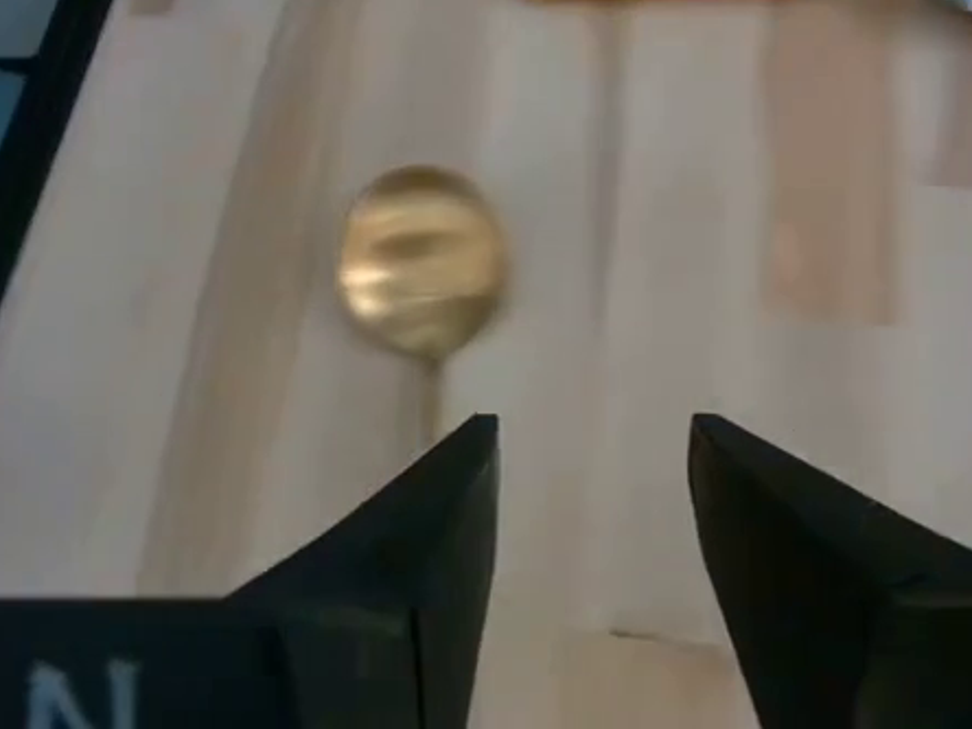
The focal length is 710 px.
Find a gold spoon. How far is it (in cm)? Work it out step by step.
Position in the image: (423, 261)
Opposite edges: (339, 259), (483, 328)
Size in pixels = √((483 − 339)² + (328 − 259)²) = 160 px
True size ≈ 4.6 cm
Depth = focal length × true size / size in pixels = 710 × 4.6 / 160 = 20.4 cm
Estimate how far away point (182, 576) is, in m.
0.192
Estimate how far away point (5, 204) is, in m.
0.228
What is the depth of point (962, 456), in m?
0.195
